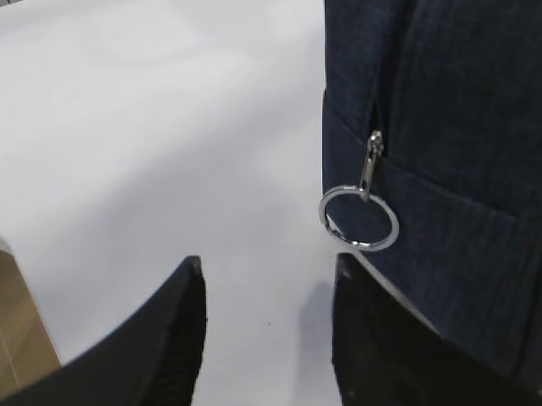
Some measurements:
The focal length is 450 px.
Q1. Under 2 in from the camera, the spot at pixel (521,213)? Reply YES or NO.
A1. NO

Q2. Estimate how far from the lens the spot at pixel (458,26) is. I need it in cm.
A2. Roughly 11.2 cm from the viewpoint.

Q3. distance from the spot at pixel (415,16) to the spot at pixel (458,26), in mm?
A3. Looks like 13 mm.

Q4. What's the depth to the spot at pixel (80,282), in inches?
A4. It's about 9.5 in away.

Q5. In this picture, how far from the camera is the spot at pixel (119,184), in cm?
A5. Roughly 29.7 cm.

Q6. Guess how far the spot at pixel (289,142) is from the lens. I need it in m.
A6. Maybe 0.312 m.

